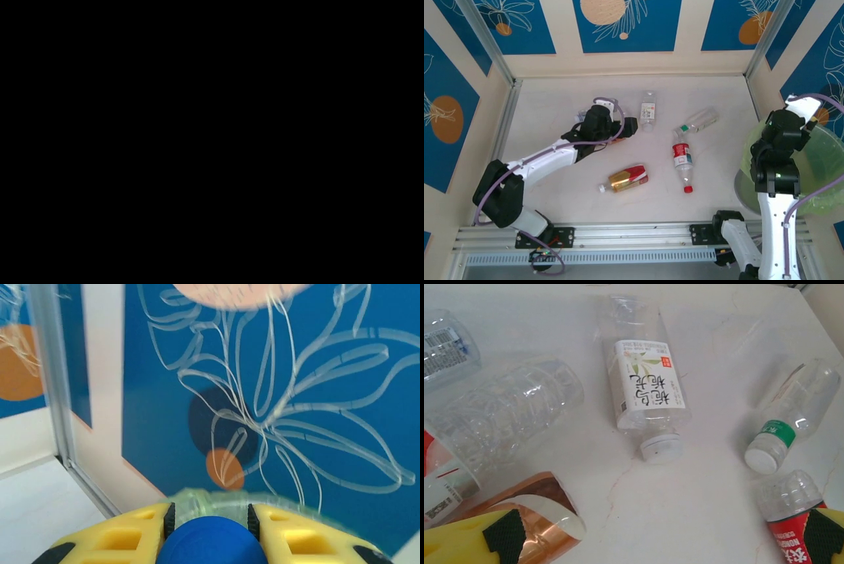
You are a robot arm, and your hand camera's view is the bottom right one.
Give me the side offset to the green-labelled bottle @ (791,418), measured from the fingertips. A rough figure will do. My estimate is 16 centimetres right.
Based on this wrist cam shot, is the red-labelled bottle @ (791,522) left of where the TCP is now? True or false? False
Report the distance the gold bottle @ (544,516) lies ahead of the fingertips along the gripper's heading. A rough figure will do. Looks like 6 centimetres.
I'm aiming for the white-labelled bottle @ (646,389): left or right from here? Confirmed: left.
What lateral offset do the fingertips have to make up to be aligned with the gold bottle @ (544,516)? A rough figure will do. About 7 centimetres left, I think.
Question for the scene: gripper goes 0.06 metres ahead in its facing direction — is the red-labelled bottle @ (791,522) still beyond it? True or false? True
